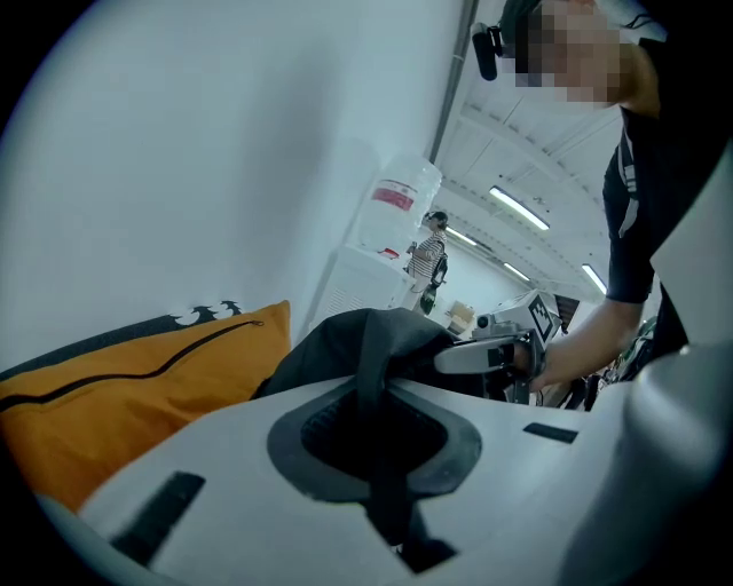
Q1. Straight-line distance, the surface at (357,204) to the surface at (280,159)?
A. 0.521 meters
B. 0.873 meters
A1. A. 0.521 meters

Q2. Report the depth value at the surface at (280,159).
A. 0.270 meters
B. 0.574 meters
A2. A. 0.270 meters

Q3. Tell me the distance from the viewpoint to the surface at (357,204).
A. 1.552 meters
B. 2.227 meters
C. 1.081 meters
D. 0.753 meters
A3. D. 0.753 meters

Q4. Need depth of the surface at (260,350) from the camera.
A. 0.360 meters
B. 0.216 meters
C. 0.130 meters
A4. B. 0.216 meters

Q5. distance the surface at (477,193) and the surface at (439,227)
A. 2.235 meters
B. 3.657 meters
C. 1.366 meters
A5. A. 2.235 meters

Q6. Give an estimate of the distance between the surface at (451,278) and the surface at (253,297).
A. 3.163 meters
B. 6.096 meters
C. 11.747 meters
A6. B. 6.096 meters

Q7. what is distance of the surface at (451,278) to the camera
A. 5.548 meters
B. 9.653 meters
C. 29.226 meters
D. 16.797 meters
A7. A. 5.548 meters

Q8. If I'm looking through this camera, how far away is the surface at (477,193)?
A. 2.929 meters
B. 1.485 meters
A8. A. 2.929 meters

